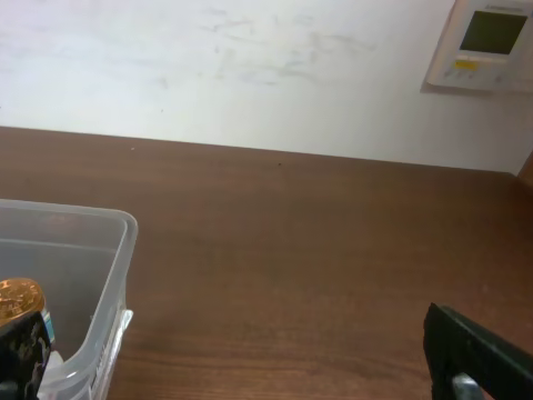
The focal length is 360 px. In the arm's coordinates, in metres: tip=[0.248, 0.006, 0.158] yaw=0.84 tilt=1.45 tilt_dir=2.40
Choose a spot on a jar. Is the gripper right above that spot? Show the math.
Jar: at (13, 298)
Where the gripper would land: below the picture
Offset right in the picture ≈ -0.128 m
Offset up in the picture ≈ 0.104 m
Picture right, in the arm's axes = (cos(yaw), sin(yaw)) = (cos(0.84), sin(0.84)) = (0.667, 0.745)
Picture up, in the arm's axes = (-sin(yaw), cos(yaw)) = (-0.745, 0.667)
Move = offset right × picture right + offset up × picture up = -0.128 × (0.667, 0.745) + 0.104 × (-0.745, 0.667) = (-0.163, -0.026) m
Goal = tip + move = (0.248, 0.006) + (-0.163, -0.026) = (0.085, -0.020) m
Length of the move = √((-0.163)² + (-0.026)²) = 0.165 m
Lined up (within 0.02 m)? 0.165 ≥ 0.02, so no
